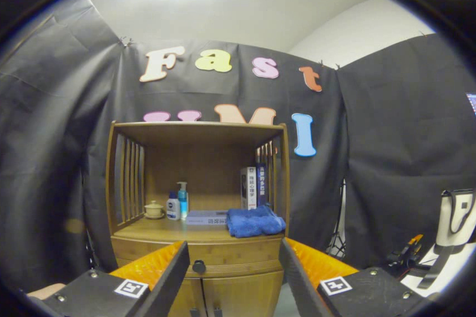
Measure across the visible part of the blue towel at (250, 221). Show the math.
Real size ≈ 16.8 cm
Opposite edges: (227, 224), (281, 218)
Size in pixels = √((281 - 227)² + (224 - 218)²) = 54 px
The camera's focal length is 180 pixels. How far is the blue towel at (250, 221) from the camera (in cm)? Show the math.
Depth = focal length × real size / size in pixels = 180 × 16.8 / 54 = 56.0 cm
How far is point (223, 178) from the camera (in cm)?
86.3
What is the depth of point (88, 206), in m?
0.706
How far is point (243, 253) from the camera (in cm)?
49.0
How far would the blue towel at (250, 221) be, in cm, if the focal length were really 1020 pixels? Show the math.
Depth = focal length × real size / size in pixels = 1020 × 16.8 / 54 = 317.3 cm
